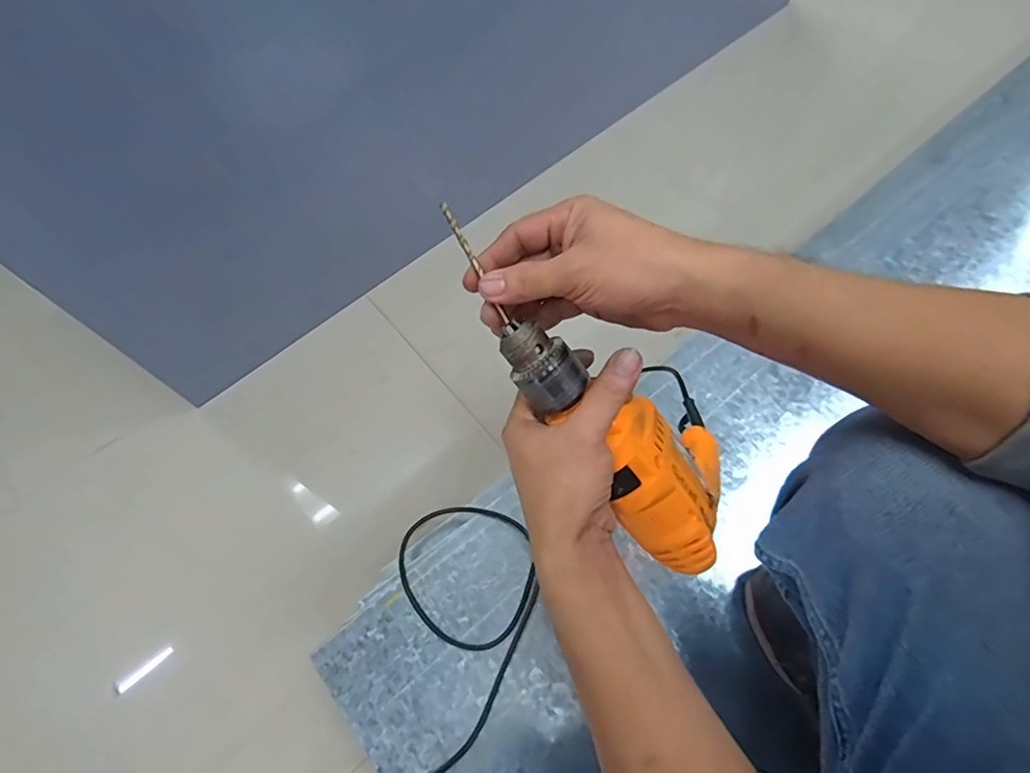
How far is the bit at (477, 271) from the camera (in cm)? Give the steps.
Edge pixels: (442, 203), (508, 326)
Actual size ≈ 8.6 cm
Apparent size = √((508 - 442)² + (326 - 203)²) = 140 px
Focal length ≈ 540 px
Distance from the camera = focal length · actual size / apparent size = 540 · 8.6 / 140 = 33.2 cm
